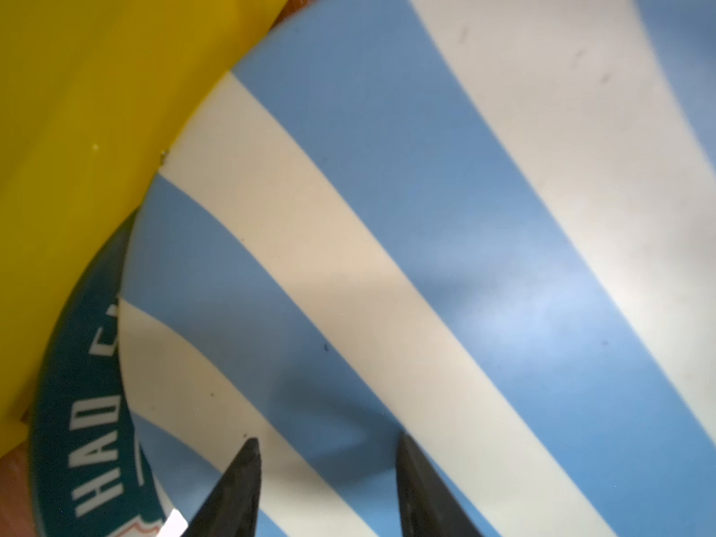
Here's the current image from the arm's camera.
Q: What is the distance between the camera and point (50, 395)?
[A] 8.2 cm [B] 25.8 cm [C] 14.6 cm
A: A
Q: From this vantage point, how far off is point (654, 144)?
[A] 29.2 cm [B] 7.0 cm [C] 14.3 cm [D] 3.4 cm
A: B
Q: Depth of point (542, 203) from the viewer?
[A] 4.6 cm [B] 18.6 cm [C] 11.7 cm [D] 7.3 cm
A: D
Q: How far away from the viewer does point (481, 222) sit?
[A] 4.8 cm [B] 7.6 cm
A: B
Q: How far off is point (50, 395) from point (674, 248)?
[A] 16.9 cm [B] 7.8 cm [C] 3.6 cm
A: A
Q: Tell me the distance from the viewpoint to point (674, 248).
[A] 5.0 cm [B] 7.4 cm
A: B
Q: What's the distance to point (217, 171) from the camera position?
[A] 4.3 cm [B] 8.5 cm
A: B
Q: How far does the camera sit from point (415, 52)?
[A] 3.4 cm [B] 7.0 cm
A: B
